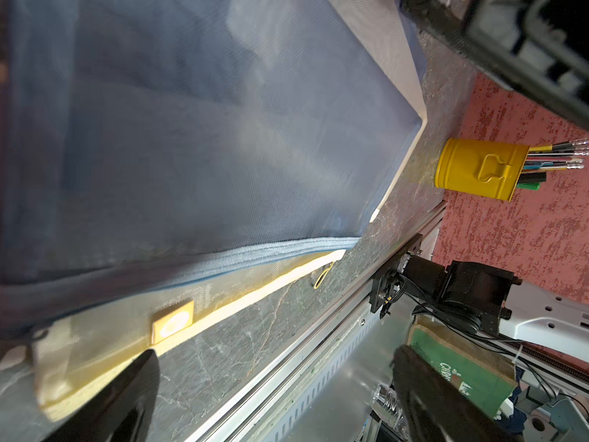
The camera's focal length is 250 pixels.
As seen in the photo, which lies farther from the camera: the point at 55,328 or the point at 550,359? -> The point at 550,359.
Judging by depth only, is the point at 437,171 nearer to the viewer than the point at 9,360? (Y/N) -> N.
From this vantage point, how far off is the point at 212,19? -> ~8.2 centimetres.
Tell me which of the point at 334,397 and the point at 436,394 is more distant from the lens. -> The point at 334,397.
